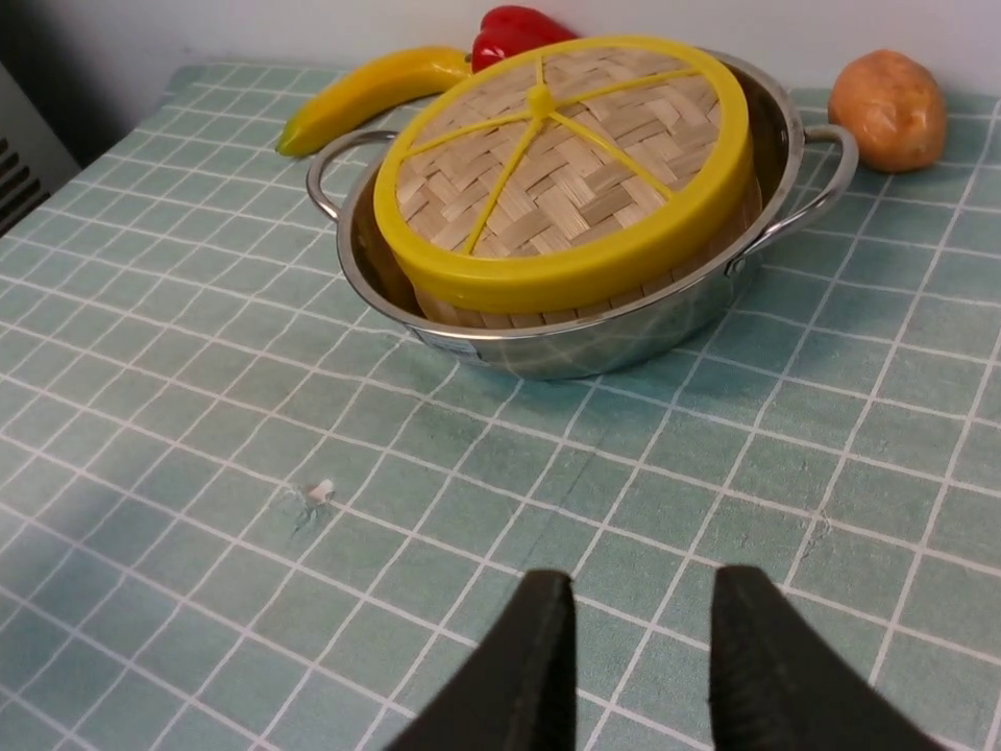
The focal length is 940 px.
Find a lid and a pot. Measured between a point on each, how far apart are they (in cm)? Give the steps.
Lid: at (566, 170), depth ≈ 50.5 cm
Pot: at (580, 347), depth ≈ 48.4 cm
Gap across the image ≈ 9.6 cm
Depth gap = 50.5 − 48.4 = 2.1 cm
Total distance = √(gap across the image² + depth gap²) = √(9.6² + 2.1²) = 9.8 cm
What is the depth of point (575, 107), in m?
0.533
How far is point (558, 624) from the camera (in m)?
0.100
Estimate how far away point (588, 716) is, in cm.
40.4
